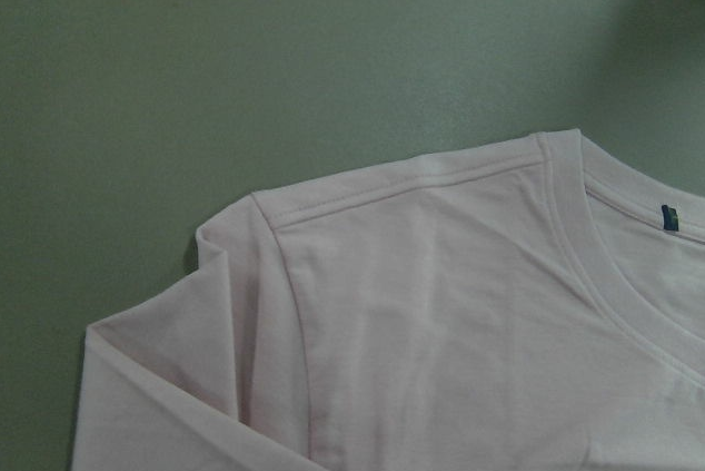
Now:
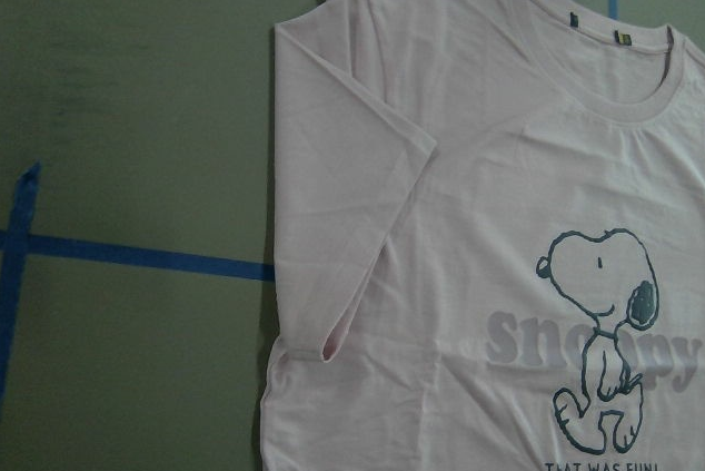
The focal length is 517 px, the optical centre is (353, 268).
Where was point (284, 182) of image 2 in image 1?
out of view
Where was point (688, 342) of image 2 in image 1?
out of view
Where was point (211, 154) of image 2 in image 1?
out of view
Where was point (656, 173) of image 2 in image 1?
out of view
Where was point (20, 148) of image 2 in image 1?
out of view
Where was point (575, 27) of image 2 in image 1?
[673, 230]
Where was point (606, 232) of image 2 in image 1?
out of view
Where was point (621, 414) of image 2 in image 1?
out of view
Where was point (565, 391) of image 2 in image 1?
out of view
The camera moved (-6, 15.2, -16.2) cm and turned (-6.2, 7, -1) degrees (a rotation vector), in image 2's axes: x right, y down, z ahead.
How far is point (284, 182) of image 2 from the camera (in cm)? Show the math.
Match in image 1: out of view, so can't triangulate
Estimated depth ≈ 31.2 cm
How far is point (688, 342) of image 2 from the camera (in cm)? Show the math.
Match in image 1: out of view, so can't triangulate
Estimated depth ≈ 42.2 cm
